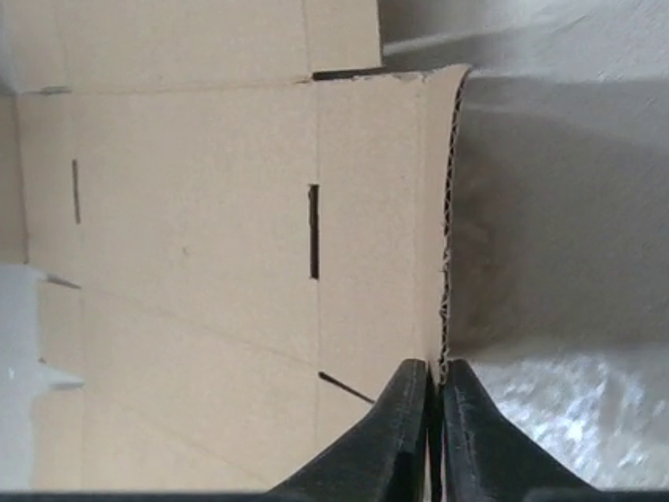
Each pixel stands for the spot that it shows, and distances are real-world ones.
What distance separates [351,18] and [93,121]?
0.535 feet

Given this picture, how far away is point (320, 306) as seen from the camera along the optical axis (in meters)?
0.221

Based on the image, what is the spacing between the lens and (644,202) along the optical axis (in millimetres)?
159

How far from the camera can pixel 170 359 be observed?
0.959 feet

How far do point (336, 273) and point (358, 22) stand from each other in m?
0.073

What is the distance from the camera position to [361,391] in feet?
0.689

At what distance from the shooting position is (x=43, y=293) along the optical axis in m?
0.378

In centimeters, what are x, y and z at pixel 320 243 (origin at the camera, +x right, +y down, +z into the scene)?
(-0.4, -0.2, 21.8)

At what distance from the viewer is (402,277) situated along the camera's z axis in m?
0.193

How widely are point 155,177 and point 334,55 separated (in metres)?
0.111

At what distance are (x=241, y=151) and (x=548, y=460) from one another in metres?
0.180

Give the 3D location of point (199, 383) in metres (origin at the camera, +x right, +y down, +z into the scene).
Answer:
(-0.052, 0.053, 0.278)

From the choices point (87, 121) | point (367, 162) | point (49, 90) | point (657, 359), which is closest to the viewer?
point (657, 359)

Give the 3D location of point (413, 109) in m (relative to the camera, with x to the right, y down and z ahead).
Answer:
(0.022, -0.038, 0.185)

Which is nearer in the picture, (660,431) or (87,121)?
(660,431)

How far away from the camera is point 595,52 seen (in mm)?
165

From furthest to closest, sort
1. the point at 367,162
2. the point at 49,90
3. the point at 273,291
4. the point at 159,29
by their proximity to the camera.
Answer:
1. the point at 49,90
2. the point at 159,29
3. the point at 273,291
4. the point at 367,162

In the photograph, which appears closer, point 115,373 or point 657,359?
point 657,359

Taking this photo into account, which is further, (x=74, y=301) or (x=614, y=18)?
(x=74, y=301)

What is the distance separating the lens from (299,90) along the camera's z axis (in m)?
0.218

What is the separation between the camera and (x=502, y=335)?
0.623 feet

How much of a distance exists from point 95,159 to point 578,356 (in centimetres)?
23.4

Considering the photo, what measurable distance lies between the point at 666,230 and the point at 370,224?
0.269 feet
